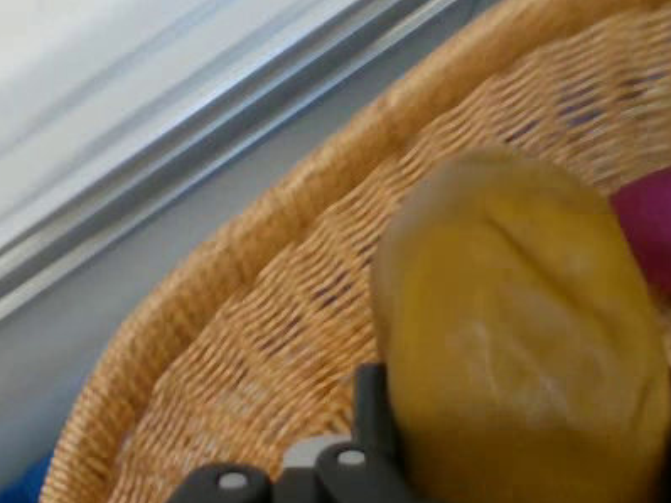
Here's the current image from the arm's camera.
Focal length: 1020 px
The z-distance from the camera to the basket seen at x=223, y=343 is 13 in.
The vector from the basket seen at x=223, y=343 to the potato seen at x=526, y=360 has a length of 8 in.
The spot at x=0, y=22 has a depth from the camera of 18 in.
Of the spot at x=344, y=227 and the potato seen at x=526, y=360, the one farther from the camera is the spot at x=344, y=227.
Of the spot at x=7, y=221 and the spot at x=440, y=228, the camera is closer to the spot at x=440, y=228.
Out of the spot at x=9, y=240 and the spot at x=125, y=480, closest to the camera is the spot at x=125, y=480.
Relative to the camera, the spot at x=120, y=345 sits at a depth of 12 in.
